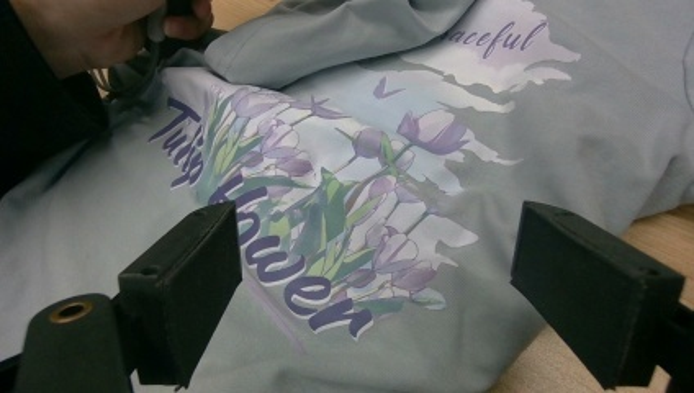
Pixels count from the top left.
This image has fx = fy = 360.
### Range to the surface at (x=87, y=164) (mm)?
240 millimetres.

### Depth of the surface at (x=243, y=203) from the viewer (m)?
0.172 metres.

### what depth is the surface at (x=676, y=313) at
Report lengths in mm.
65 millimetres.

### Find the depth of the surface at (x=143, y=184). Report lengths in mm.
216 millimetres.

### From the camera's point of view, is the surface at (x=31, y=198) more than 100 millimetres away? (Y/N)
Y.

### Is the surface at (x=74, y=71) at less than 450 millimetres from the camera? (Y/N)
Y.

